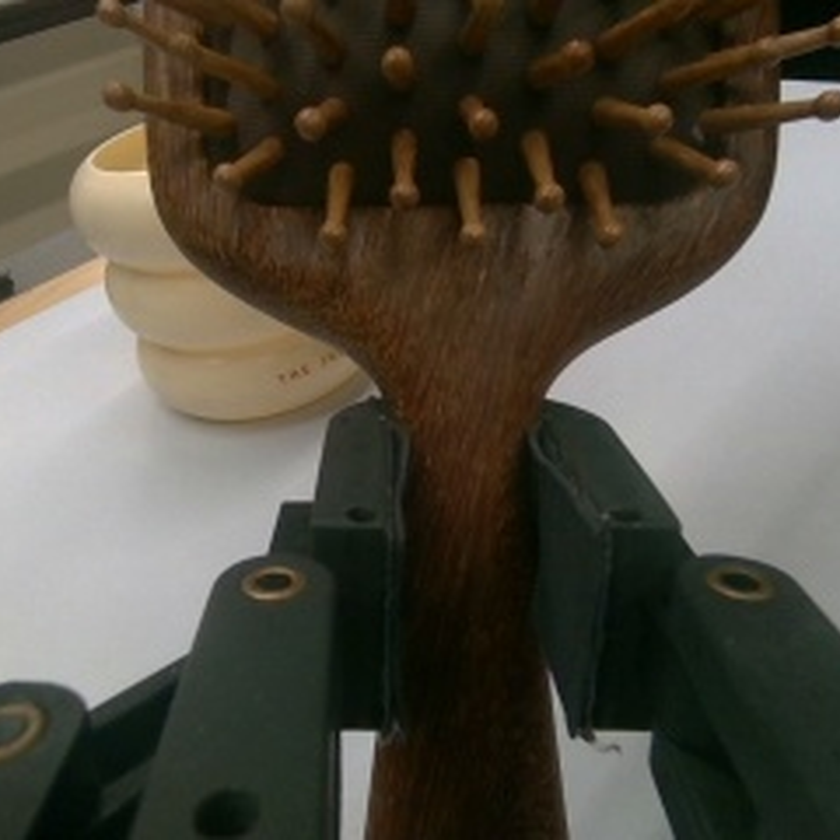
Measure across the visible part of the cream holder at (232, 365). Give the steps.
Real size: about 10.7 cm
Edge pixels: (75, 177), (285, 411)
Size in pixels = sqrt((285 - 75)^2 + (411 - 177)^2) = 314 px
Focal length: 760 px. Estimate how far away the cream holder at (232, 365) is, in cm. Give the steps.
Depth = focal length * real size / size in pixels = 760 * 10.7 / 314 = 25.9 cm
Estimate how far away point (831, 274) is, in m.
0.302
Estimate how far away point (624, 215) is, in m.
0.082
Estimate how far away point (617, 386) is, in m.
0.269
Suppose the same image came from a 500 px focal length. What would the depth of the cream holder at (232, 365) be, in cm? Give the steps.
Depth = focal length * real size / size in pixels = 500 * 10.7 / 314 = 17.0 cm
